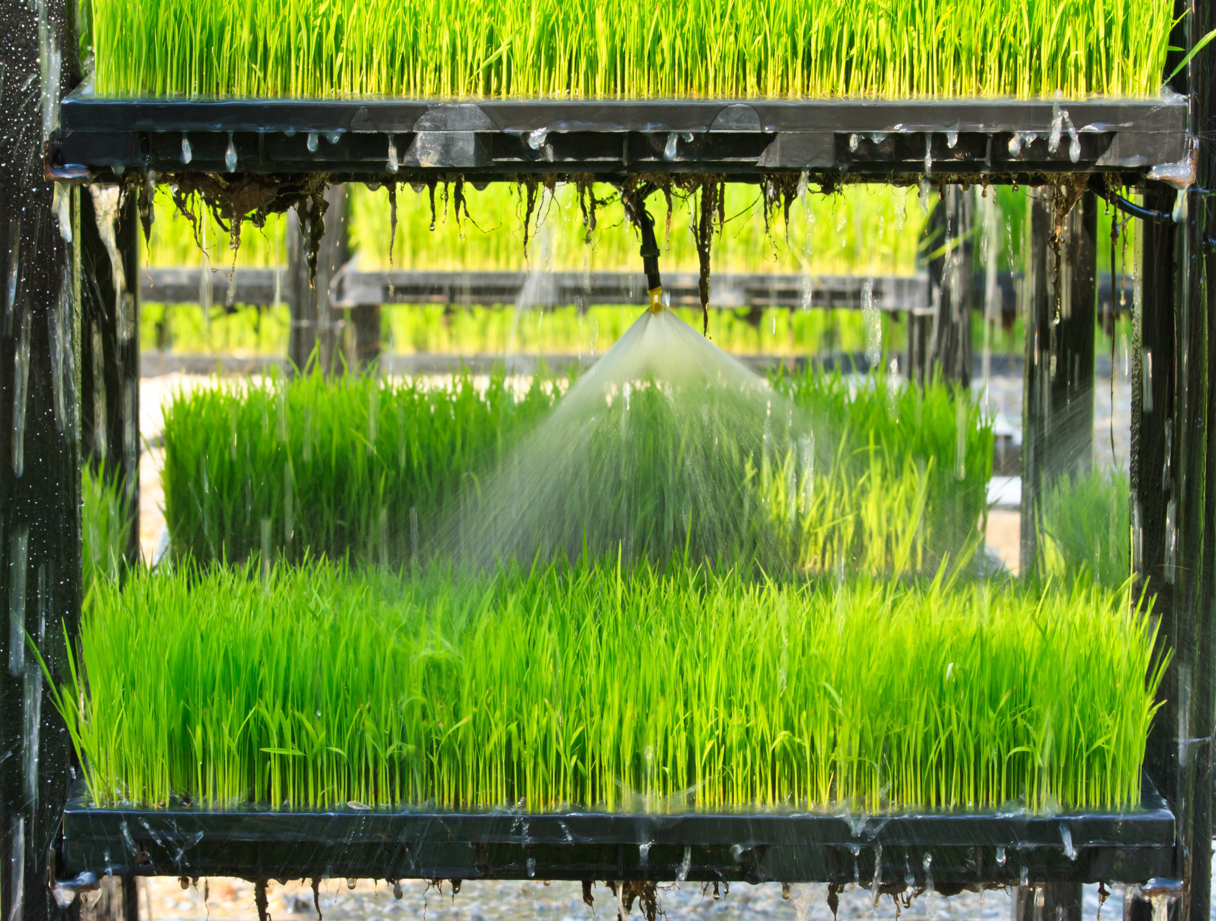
How far does the bright green grass patch at (x=611, y=689) lie from the point of view of this shot?
Its depth is about 37.1 in.
Distance, the black irrigation tubing at (x=1127, y=204) to the seedling tray at (x=618, y=137)?
Roughly 11.2 in.
For the log: distance between the bright green grass patch at (x=611, y=689) and the black nozzle hose at (x=647, y=235)?
Looks like 10.8 in.
Q: distance between the spot at pixel (x=934, y=499) and the spot at pixel (x=34, y=564)?
About 27.9 in.
From where the camera stands, is the black nozzle hose at (x=647, y=235) or the spot at pixel (x=934, y=499) closer?
the black nozzle hose at (x=647, y=235)
Say which is nearer to the lens: the black irrigation tubing at (x=1127, y=204) or the spot at pixel (x=821, y=526).
The black irrigation tubing at (x=1127, y=204), by the look of it.
Estimate, in the real 3D scene, the distance from the spot at pixel (x=874, y=674) to the spot at pixel (x=821, y=526).
It comes to 14.2 in.
